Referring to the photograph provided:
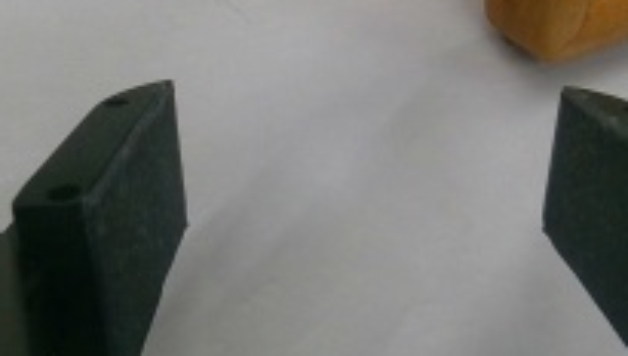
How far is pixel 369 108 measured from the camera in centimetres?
14.1

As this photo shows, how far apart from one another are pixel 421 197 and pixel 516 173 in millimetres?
22

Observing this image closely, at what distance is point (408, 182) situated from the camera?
134 millimetres

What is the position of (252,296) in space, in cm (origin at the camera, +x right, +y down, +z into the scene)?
(-1.1, 2.1, 12.1)

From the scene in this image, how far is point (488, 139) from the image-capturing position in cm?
14.0

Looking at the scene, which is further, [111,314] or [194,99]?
[194,99]

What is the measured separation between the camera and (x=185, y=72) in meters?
0.141

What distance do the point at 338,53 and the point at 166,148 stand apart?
6.2cm

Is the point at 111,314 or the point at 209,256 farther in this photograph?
the point at 209,256

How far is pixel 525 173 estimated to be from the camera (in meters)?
0.138

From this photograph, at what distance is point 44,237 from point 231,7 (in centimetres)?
9.1

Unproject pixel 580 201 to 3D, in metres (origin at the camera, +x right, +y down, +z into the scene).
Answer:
(0.039, 0.003, 0.096)

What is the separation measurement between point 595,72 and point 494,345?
0.070 metres

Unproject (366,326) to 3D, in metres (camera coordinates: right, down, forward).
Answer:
(0.009, 0.027, 0.121)

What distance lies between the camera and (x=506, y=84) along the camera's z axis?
0.147m

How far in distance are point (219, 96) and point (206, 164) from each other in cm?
1.6

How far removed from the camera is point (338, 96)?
142 millimetres

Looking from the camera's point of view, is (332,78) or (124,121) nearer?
(124,121)

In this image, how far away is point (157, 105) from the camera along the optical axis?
0.093m

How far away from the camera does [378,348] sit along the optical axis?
11.9 cm

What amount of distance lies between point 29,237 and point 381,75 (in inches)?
3.60
